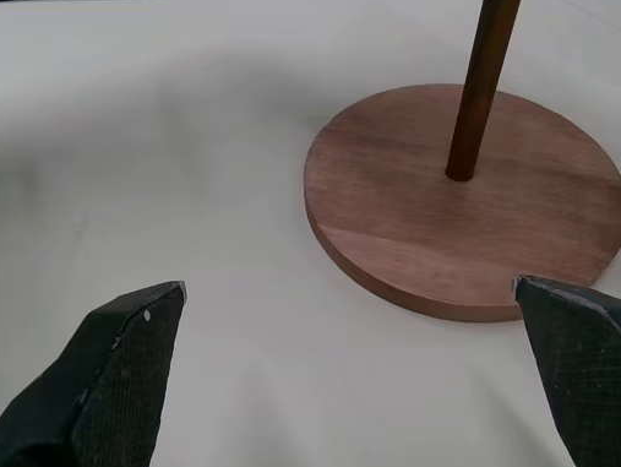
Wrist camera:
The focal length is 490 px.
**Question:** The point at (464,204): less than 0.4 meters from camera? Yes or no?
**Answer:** Yes.

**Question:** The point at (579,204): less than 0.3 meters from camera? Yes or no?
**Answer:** Yes.

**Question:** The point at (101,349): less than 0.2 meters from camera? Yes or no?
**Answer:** Yes.

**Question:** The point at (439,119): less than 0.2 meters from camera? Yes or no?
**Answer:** No.

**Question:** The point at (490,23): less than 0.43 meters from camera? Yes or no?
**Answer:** Yes.

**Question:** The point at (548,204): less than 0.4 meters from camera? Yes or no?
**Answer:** Yes.

